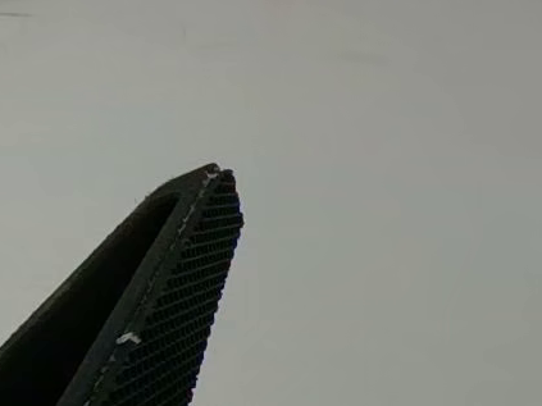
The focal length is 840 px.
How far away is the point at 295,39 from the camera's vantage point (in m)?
0.46

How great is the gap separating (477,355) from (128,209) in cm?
15.3

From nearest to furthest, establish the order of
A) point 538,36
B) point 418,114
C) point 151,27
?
point 418,114
point 538,36
point 151,27

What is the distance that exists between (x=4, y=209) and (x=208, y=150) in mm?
82

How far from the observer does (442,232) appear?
1.071 feet

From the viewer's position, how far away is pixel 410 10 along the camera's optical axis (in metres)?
0.48

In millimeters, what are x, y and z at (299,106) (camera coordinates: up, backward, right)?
(46, -408, 15)

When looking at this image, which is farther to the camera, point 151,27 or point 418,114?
point 151,27

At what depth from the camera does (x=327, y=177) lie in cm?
36.1

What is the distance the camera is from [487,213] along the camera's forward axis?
333 mm

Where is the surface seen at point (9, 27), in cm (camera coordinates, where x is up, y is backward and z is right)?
(9.2, -49.0, -13.2)

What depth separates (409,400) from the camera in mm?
263

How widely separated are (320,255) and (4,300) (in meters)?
0.11

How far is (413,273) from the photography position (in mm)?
310

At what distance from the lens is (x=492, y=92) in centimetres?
40.7

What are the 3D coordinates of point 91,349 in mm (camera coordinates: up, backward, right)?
(-15, -94, -18)

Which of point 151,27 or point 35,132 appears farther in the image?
point 151,27

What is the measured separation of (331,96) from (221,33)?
0.291ft

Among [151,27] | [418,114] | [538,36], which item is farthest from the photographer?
[151,27]

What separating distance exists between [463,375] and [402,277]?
0.05 m

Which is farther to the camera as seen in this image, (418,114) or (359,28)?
(359,28)

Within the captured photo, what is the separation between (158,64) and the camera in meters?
0.45
